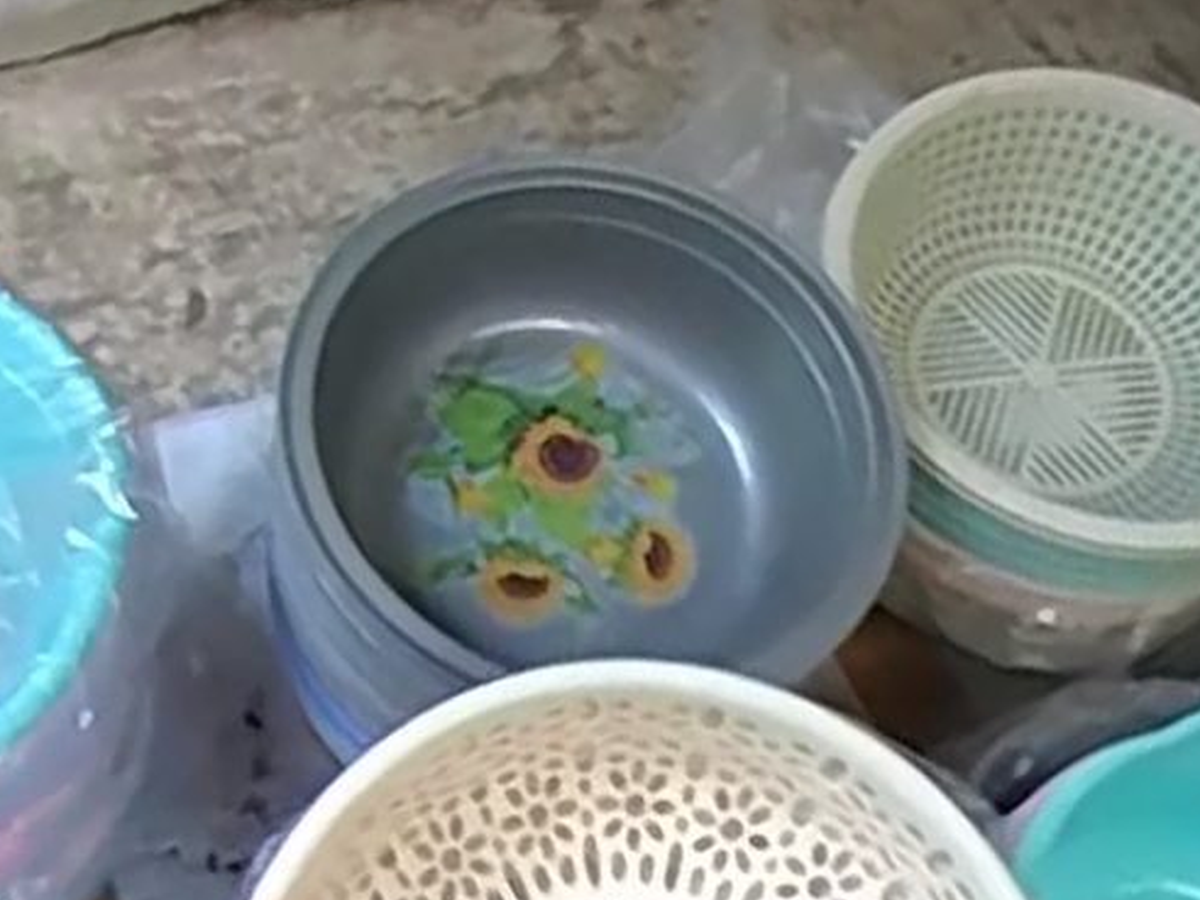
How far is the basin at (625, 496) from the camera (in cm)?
72.4
